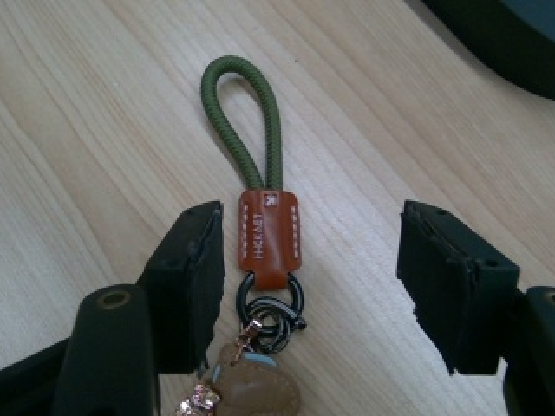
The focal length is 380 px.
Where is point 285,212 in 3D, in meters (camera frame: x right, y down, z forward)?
(0.003, 0.002, 0.153)

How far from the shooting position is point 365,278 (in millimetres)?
159

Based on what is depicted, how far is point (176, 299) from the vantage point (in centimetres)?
7.0

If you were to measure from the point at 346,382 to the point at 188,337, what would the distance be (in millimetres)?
100

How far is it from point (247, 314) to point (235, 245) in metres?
0.030

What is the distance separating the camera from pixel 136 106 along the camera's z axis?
17.3 centimetres

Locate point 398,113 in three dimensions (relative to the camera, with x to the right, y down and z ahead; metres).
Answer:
(0.057, -0.044, 0.176)

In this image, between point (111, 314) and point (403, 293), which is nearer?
point (111, 314)

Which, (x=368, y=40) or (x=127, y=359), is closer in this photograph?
(x=127, y=359)

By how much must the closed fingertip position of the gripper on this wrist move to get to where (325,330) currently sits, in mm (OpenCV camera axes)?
(10, 44, 42)

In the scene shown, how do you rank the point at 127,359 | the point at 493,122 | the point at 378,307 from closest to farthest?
the point at 127,359 < the point at 378,307 < the point at 493,122

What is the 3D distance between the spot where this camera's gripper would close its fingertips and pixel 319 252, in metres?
0.051

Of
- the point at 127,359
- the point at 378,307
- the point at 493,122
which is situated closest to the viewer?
the point at 127,359

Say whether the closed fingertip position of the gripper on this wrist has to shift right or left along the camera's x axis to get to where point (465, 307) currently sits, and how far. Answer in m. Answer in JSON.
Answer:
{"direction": "right", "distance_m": 0.026}

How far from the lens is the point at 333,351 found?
152mm

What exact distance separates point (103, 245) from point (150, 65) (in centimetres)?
8.6

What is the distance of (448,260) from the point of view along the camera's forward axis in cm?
7.5

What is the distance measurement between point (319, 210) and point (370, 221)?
22 millimetres

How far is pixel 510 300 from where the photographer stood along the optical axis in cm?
6.9

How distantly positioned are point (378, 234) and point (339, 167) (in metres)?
0.035

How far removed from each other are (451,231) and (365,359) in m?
0.091

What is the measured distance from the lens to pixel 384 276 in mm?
159

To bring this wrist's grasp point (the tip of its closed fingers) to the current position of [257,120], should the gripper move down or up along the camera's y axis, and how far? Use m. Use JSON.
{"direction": "up", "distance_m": 0.047}

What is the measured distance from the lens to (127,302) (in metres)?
0.066

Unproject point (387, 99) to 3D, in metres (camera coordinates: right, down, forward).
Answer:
(0.052, -0.051, 0.177)

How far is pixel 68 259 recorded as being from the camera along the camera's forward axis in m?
0.157

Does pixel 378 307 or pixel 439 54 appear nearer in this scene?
pixel 378 307
